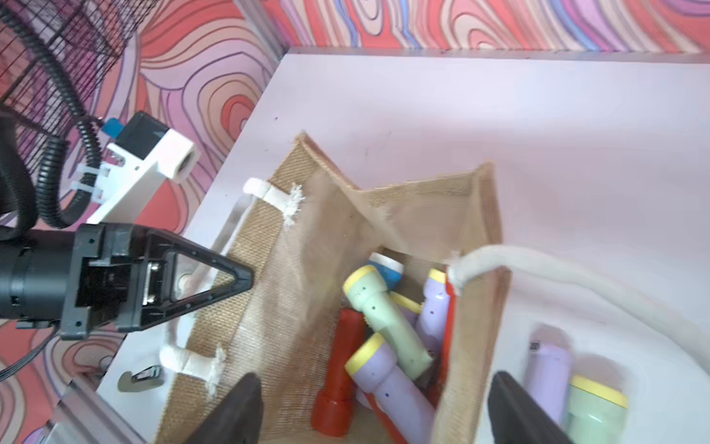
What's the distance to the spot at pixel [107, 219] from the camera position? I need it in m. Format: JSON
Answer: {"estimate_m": 0.259}
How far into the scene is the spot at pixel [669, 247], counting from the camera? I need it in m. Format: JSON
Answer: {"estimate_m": 0.341}
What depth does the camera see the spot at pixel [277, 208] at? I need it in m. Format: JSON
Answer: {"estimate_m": 0.296}
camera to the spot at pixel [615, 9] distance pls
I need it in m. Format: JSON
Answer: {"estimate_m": 0.409}
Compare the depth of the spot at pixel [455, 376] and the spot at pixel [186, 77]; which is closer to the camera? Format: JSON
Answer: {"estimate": "spot at pixel [455, 376]"}
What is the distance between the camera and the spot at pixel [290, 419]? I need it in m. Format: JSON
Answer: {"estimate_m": 0.343}
